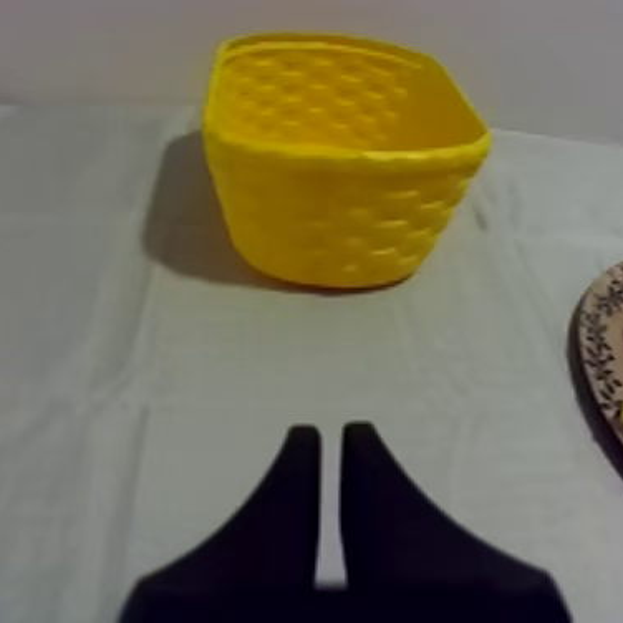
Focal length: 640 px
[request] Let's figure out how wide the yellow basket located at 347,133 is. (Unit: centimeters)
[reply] roughly 16.8 cm
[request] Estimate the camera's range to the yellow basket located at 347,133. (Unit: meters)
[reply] roughly 0.583 m
